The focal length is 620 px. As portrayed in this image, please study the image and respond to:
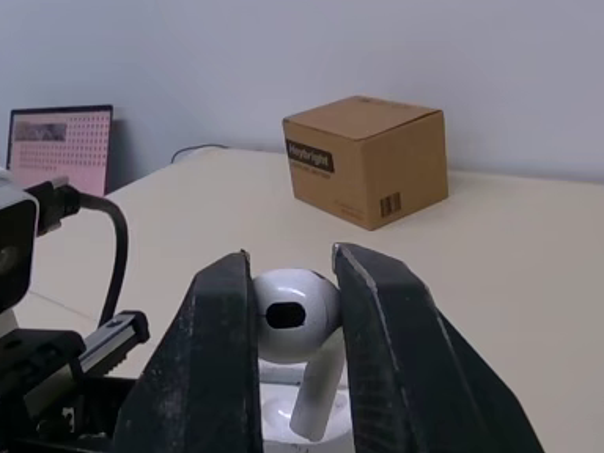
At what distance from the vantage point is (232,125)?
86.2 cm

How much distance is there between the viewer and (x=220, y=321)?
74mm

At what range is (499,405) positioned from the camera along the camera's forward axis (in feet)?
0.220

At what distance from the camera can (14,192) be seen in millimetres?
188

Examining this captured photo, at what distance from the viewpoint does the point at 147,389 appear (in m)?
0.066

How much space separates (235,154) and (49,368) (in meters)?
0.668

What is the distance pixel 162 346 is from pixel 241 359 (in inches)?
0.43

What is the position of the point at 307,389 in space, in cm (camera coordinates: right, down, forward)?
(0.1, 3.1, 11.8)

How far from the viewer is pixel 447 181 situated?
61.3 cm

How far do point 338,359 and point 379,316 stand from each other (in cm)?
3.2

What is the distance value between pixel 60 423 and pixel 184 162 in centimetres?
67.3

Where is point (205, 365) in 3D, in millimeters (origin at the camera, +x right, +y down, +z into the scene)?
(-11, 15, 68)

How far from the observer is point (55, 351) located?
0.203 metres

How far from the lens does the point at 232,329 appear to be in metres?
0.073

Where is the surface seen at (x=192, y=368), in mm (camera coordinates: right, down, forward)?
(-12, 16, 68)

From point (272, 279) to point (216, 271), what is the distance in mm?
13

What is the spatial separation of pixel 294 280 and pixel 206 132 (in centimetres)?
82.6

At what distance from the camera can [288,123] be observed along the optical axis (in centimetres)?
65.8
